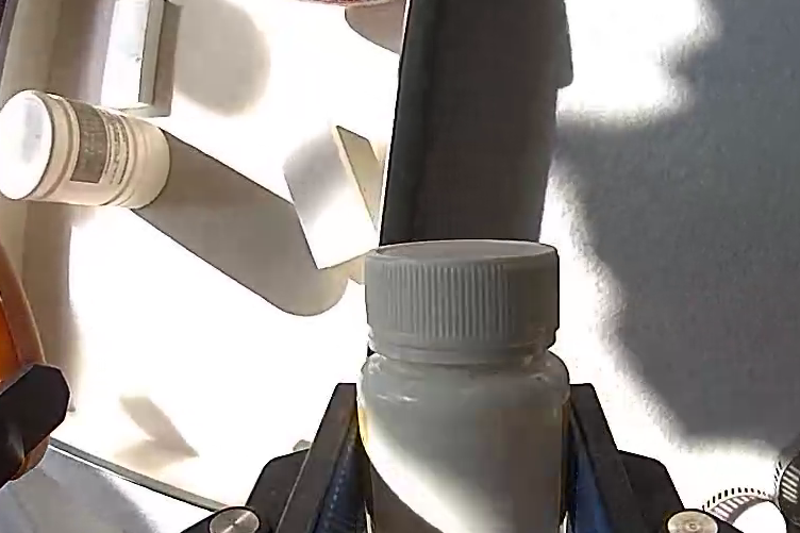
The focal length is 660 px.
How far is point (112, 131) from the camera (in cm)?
21.6
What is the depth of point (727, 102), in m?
0.213
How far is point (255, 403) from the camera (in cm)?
24.7
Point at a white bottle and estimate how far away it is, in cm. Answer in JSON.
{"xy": [464, 464], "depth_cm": 9.3}
